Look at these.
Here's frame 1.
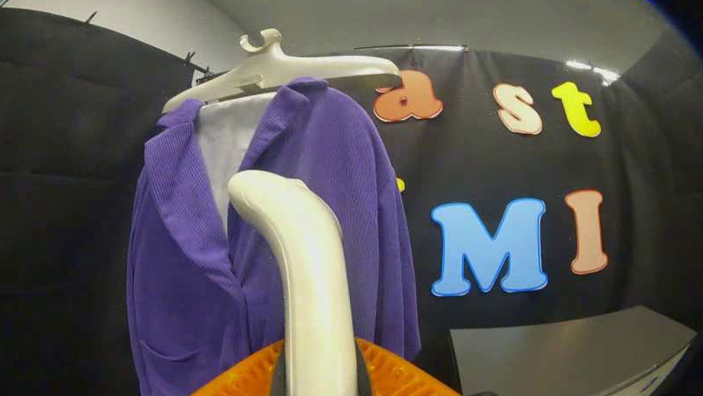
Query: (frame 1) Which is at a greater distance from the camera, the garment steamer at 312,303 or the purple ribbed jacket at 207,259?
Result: purple ribbed jacket
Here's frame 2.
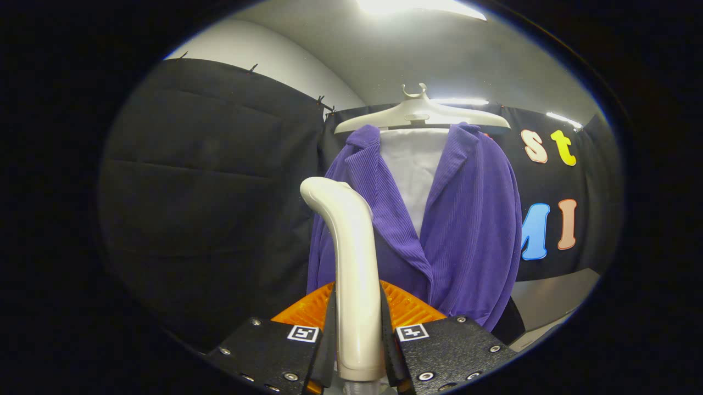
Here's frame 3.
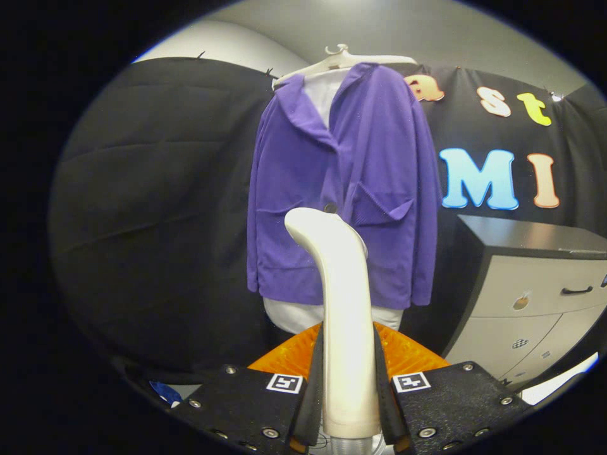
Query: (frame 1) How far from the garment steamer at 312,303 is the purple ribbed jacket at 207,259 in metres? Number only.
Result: 0.180
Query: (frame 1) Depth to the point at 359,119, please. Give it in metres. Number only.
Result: 0.297
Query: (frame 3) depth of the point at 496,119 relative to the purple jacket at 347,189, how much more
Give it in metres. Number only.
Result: 0.172
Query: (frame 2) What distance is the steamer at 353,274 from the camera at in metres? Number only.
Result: 0.112
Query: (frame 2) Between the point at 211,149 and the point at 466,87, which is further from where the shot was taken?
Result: point at 466,87
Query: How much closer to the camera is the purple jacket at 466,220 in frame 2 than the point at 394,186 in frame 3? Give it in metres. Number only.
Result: 0.095
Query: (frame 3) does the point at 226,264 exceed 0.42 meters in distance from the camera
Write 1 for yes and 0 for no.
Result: 1
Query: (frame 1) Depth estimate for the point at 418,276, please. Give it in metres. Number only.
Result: 0.779
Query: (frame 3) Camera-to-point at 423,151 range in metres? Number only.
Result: 0.297
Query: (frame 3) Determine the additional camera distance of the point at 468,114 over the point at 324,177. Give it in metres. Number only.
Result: 0.234
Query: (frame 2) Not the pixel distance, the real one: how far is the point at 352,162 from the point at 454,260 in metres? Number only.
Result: 0.219
